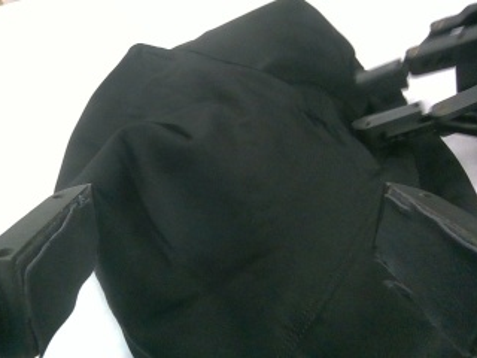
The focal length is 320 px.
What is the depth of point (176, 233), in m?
0.161
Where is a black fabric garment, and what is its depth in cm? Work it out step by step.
Pixel: (224, 161)
Opposite edges: (58, 179), (467, 177)
Size in pixels = sqrt((467 - 58)^2 + (179 - 177)^2) = 409 px
Physical size: about 24.3 cm
Distance from the camera = focal length * physical size / size in pixels = 320 * 24.3 / 409 = 19.0 cm
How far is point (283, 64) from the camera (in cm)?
21.5
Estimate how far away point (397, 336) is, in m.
0.136
